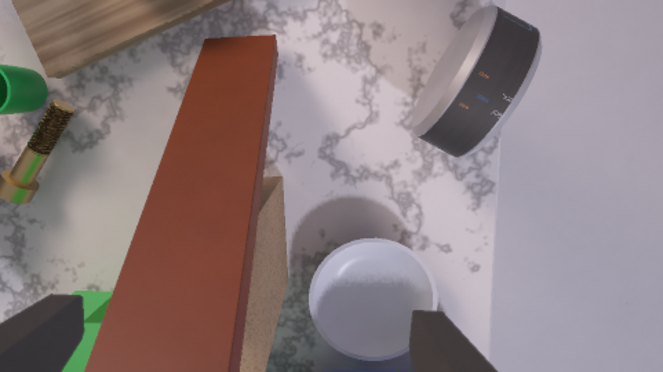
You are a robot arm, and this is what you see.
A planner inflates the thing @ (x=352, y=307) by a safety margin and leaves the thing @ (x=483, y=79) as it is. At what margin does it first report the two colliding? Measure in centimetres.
6.9
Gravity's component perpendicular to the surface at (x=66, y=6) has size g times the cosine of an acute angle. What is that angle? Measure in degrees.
0
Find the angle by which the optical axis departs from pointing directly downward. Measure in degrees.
10
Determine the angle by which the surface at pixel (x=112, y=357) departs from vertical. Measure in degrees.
35
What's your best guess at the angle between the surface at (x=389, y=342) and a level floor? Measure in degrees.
50
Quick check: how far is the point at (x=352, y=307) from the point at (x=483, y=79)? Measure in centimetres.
18.7
